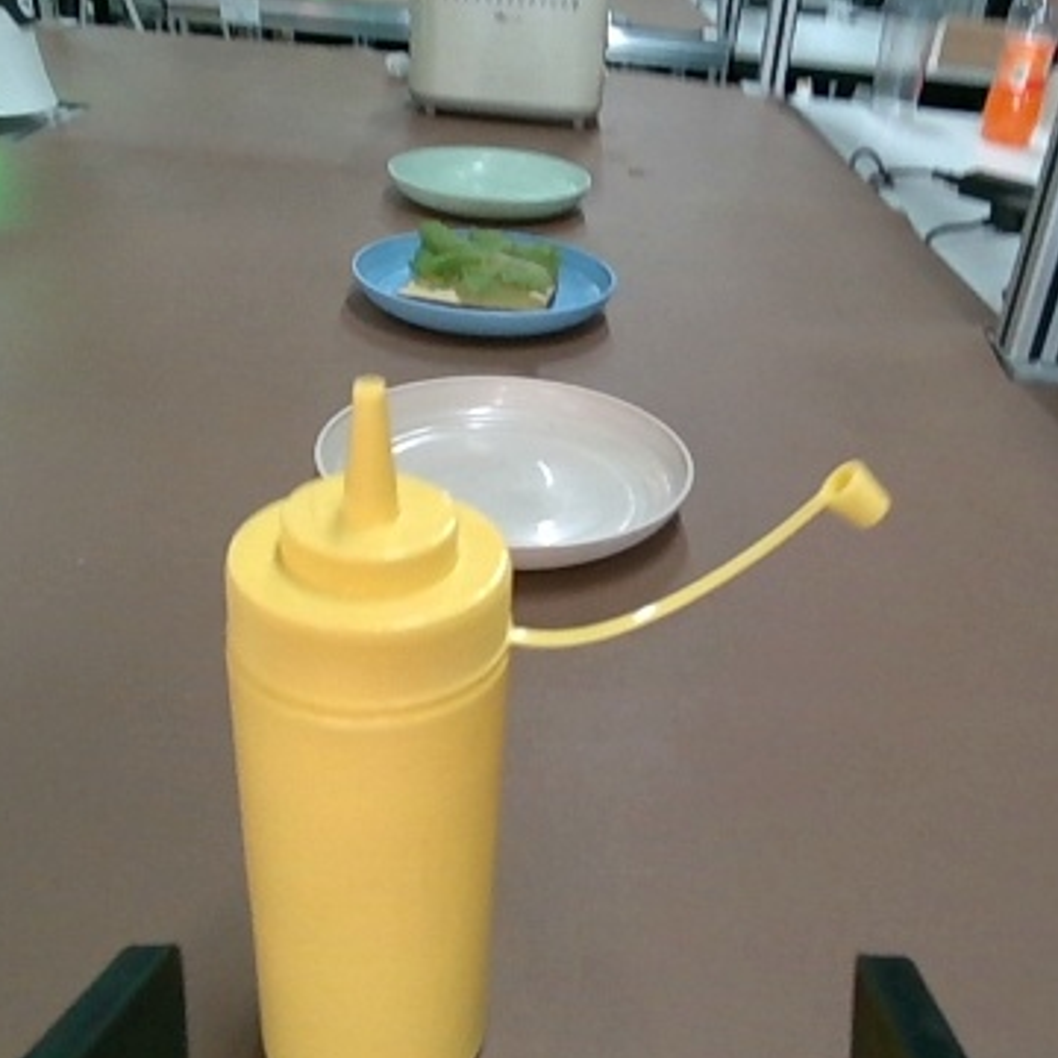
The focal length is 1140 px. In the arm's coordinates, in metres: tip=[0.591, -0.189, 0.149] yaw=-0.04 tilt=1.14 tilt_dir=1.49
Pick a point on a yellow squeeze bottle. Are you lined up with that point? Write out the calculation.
Yellow squeeze bottle: pixel (371, 792)
Where the gripper would land if lowered straight down: below the image
Offset right in the image ≈ -0.036 m
Offset up in the image ≈ 0.075 m
Image right, in the arm's axes = (cos(yaw), sin(yaw)) = (cos(-0.04), sin(-0.04)) = (0.999, -0.040)
Image up, in the arm's axes = (-sin(yaw), cos(yaw)) = (0.040, 0.999)
Move = offset right · image right + offset up · image up = -0.036 · (0.999, -0.040) + 0.075 · (0.040, 0.999) = (-0.033, 0.076) m
New position = tip + move = (0.591, -0.189) + (-0.033, 0.076) = (0.558, -0.113) m
Distance to move = √((-0.033)² + 0.076²) = 0.083 m
Lined up (within 0.02 m)? 0.083 ≥ 0.02, so no
